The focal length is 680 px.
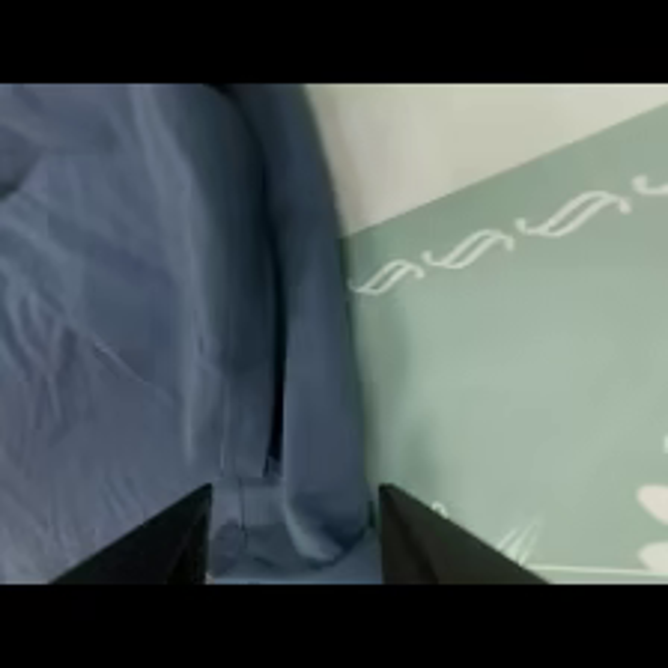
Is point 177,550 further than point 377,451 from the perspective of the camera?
No

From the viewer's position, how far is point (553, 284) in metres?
0.210

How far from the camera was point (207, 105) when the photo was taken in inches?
9.78

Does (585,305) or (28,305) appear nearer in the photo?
(585,305)

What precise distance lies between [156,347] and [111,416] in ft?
0.238

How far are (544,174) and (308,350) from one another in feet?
0.362

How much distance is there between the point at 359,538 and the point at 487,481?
0.066 m

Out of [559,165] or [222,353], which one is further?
[222,353]

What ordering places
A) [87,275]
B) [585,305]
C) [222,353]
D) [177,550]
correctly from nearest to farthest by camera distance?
[177,550] < [585,305] < [222,353] < [87,275]

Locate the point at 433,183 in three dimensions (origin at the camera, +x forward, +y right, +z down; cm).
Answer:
(22.6, 4.8, -6.2)

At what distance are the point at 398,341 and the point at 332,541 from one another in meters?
0.092

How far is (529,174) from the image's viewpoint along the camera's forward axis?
204 mm

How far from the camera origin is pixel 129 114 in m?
0.313

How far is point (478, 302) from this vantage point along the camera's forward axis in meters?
0.229

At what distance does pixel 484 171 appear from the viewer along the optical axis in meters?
0.213

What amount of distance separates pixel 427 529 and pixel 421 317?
0.105m

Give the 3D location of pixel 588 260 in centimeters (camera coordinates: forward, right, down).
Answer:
(20.1, 8.8, -3.2)

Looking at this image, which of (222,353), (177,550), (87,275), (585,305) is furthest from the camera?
(87,275)

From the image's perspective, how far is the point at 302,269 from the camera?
0.267 m

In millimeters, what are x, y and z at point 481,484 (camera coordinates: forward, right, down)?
(253, 71, 42)

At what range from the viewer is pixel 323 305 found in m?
0.268

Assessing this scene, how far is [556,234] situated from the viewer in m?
0.204

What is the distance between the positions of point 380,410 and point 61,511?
0.303 meters
